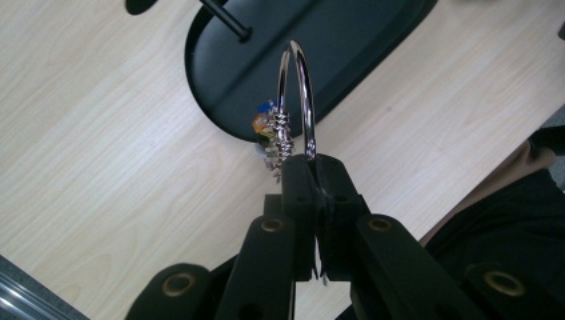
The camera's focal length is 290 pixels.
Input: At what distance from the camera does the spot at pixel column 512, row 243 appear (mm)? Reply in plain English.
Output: The z-distance from the camera to the spot at pixel column 512, row 243 is 389 mm.
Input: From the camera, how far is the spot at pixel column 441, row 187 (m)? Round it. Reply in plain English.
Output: From where the picture was taken, the spot at pixel column 441, row 187 is about 0.35 m away.
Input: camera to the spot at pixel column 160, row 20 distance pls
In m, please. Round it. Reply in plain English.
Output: The z-distance from the camera to the spot at pixel column 160, row 20 is 0.28 m.
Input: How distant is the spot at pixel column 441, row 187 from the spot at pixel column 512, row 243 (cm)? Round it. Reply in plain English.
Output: Between the spot at pixel column 512, row 243 and the spot at pixel column 441, row 187, the distance is 15 cm.
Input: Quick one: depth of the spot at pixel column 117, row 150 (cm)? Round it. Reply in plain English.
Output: Measured from the camera, the spot at pixel column 117, row 150 is 30 cm away.
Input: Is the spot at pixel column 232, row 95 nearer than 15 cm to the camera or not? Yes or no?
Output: No
